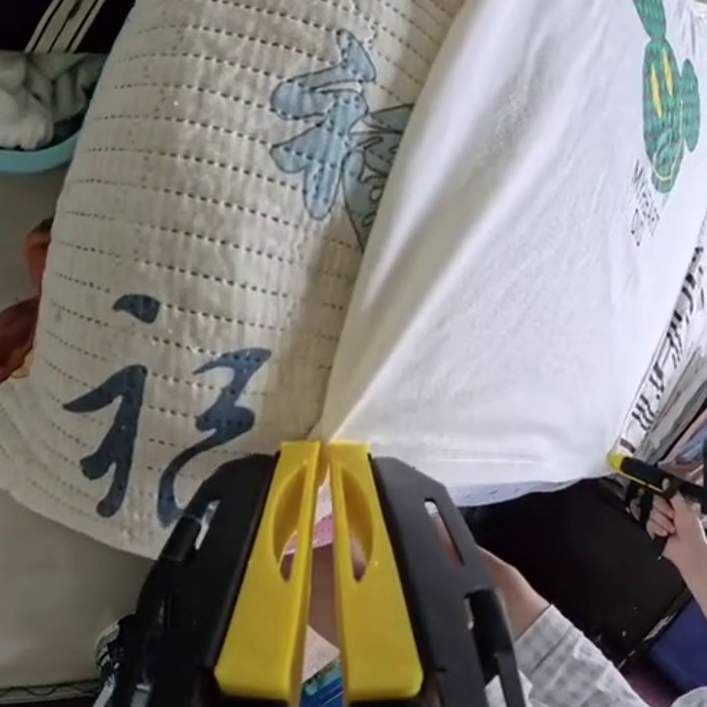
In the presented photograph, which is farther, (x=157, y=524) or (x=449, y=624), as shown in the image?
(x=157, y=524)

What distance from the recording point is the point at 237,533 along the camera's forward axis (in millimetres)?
80

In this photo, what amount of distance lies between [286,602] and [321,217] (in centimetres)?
12.2

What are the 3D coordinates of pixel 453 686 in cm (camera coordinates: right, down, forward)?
(1.8, 5.3, 5.0)

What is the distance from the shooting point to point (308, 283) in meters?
0.147

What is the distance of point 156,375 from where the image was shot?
131 mm

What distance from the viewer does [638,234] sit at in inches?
11.51

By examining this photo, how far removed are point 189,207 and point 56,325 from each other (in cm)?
7.1

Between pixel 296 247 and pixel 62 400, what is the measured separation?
107 millimetres

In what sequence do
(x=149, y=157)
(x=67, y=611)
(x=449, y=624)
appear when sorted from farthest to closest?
(x=67, y=611)
(x=149, y=157)
(x=449, y=624)

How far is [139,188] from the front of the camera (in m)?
0.119

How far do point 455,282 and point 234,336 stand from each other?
0.314 feet

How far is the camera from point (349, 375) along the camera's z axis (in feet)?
0.493

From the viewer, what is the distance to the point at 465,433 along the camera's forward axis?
21.7cm

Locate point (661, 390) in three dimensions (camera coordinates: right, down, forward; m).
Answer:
(0.574, 0.040, 0.631)

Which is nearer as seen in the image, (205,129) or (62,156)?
(205,129)

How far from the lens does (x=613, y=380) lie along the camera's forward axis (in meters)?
0.357

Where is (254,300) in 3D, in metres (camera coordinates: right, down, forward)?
(-0.033, -0.019, 0.136)

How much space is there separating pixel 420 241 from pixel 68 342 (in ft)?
0.456

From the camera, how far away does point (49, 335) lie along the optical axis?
0.443 feet

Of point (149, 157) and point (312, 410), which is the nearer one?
point (149, 157)

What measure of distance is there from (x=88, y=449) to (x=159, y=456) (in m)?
0.030

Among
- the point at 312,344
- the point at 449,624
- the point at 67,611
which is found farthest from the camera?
the point at 67,611
